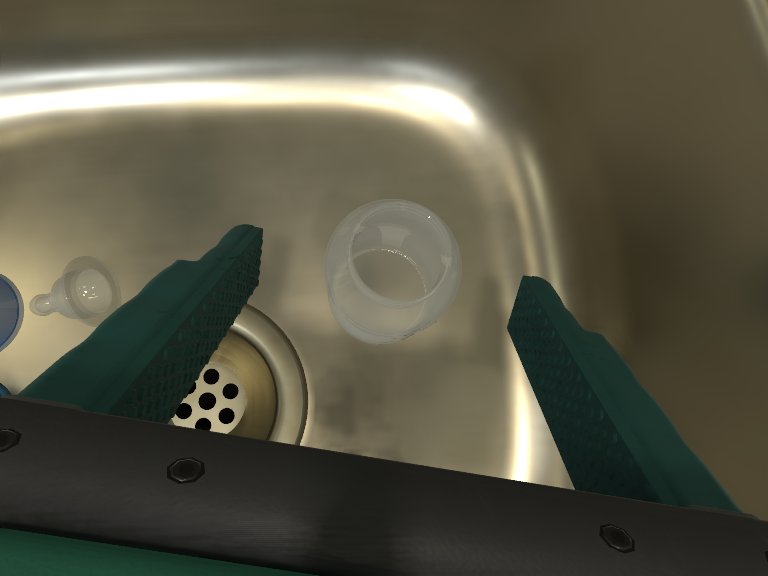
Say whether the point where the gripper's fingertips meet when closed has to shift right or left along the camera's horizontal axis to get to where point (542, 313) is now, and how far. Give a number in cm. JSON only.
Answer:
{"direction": "right", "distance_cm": 5.1}

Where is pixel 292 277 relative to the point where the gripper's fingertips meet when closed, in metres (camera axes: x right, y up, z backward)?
(-0.052, 0.002, -0.079)

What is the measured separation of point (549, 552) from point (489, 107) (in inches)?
10.45

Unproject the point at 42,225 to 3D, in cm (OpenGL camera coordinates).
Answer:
(-18.2, 3.3, -28.1)

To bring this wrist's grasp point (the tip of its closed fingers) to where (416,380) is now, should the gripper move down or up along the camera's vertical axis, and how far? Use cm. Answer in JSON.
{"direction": "down", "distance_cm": 5.3}

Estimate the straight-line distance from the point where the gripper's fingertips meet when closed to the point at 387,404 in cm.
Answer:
9.8

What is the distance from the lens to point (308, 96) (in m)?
0.299

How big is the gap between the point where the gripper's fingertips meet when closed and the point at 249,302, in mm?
106

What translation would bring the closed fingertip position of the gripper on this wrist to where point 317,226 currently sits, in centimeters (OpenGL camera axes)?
(-3.9, 3.1, -8.4)

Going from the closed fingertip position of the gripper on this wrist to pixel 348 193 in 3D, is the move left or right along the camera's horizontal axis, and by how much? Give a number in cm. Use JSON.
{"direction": "left", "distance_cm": 2.2}

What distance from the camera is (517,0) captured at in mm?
241

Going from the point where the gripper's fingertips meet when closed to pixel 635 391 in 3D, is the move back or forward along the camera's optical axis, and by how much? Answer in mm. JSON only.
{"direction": "back", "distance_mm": 75}

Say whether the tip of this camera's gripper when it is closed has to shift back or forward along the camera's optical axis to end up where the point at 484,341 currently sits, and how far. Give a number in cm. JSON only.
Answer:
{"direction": "forward", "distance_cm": 8.1}

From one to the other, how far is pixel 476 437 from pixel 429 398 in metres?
0.032

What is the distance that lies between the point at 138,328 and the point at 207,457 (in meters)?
0.057

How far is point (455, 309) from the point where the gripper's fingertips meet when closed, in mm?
92

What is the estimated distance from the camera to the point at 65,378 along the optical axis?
9.8 centimetres

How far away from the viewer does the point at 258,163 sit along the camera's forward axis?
0.295 metres

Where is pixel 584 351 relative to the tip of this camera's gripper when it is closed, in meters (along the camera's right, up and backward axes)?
(0.055, -0.021, 0.059)

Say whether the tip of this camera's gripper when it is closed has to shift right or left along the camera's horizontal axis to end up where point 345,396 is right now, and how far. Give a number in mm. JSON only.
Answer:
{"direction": "left", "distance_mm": 22}
